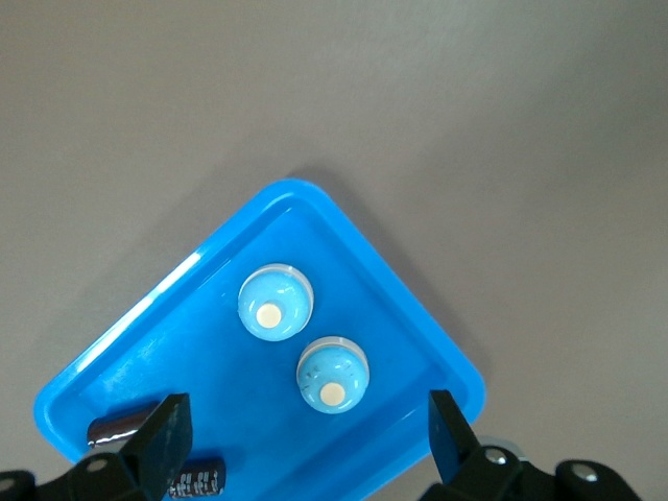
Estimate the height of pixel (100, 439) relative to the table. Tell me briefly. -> It's 40 mm up.
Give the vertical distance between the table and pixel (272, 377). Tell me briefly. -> Its height is 0 mm.
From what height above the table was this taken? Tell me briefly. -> It's 342 mm up.
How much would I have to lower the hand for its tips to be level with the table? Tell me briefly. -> The drop is 193 mm.
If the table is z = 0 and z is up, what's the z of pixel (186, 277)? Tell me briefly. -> It's 37 mm up.
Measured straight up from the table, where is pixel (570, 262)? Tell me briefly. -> Its height is 0 mm.
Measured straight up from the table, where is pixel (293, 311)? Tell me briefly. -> It's 36 mm up.
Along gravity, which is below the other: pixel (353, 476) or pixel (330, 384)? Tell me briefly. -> It's pixel (353, 476).
